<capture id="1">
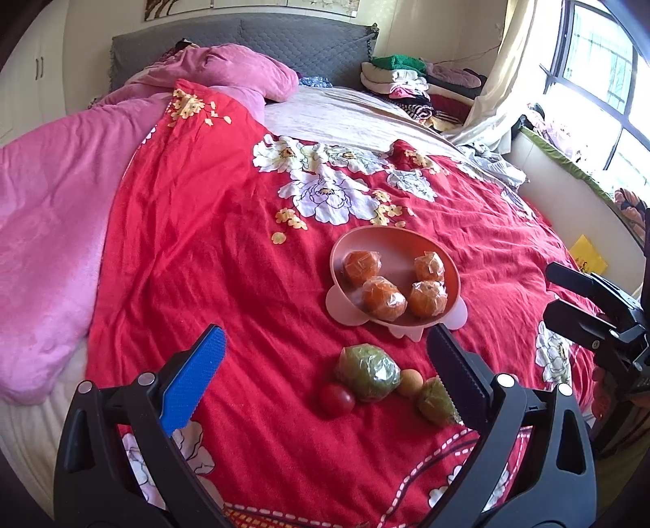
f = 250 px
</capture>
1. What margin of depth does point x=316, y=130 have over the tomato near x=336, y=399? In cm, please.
Roughly 48 centimetres
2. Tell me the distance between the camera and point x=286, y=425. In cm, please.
Roughly 15 centimetres
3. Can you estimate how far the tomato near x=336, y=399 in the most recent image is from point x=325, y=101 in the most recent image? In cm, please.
Roughly 119 centimetres
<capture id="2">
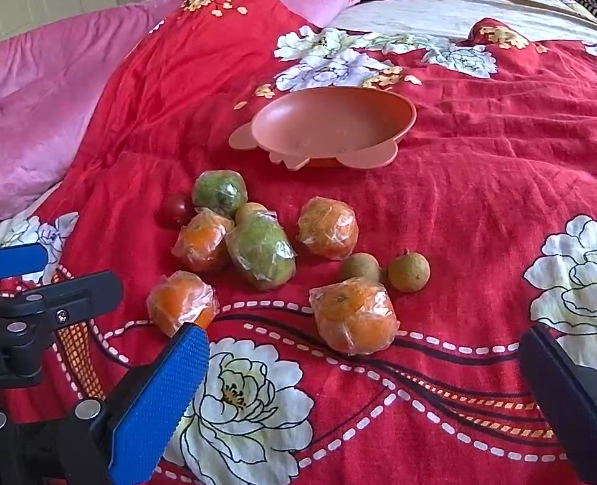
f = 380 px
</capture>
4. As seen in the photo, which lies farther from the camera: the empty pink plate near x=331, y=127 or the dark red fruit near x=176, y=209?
The empty pink plate
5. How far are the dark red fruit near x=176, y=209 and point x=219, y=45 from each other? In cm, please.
Roughly 34 centimetres
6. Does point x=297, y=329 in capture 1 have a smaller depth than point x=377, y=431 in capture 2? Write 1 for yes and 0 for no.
0
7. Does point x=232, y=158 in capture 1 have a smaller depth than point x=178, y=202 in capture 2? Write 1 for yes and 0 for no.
0
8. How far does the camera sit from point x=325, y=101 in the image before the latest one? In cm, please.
Roughly 100 centimetres
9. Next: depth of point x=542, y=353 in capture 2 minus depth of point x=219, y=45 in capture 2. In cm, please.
Roughly -42 centimetres
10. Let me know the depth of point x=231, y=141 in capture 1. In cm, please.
Roughly 34 centimetres
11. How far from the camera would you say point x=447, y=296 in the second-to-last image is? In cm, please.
Roughly 26 centimetres
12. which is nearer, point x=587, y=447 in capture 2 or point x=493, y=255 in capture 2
Point x=587, y=447 in capture 2
